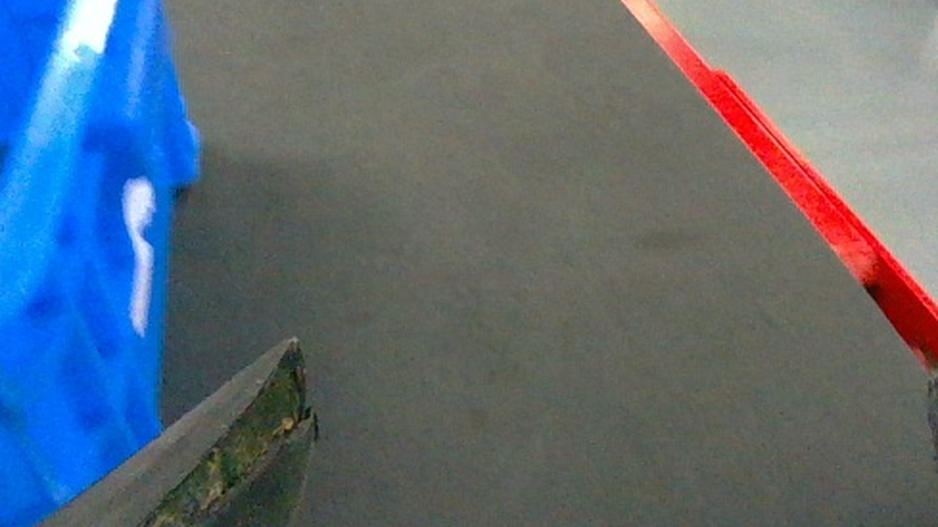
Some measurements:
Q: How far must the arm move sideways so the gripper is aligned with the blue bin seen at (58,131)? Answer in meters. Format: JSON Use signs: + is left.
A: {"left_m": 0.155}
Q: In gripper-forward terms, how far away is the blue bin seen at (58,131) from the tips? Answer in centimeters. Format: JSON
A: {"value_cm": 12.4}
